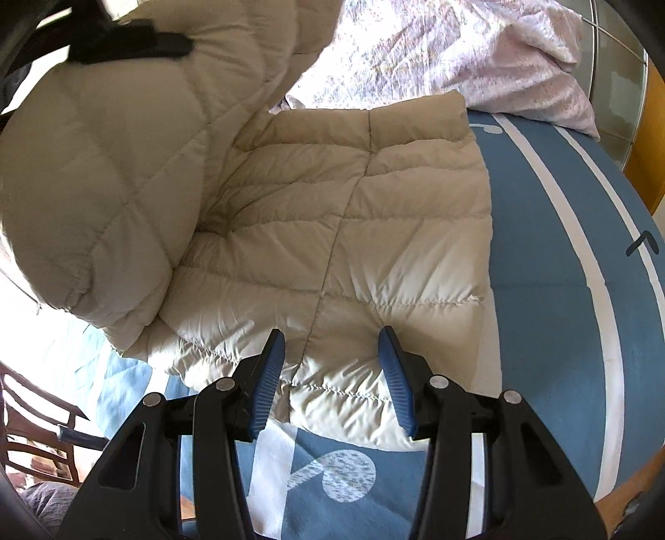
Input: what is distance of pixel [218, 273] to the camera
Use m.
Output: 0.148 meters
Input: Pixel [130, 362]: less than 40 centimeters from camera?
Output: yes
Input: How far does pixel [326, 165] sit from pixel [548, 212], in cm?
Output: 22.6 centimeters
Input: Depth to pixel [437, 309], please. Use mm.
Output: 106 millimeters
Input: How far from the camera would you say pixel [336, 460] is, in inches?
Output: 5.1 inches
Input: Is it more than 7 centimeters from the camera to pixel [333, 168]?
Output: yes
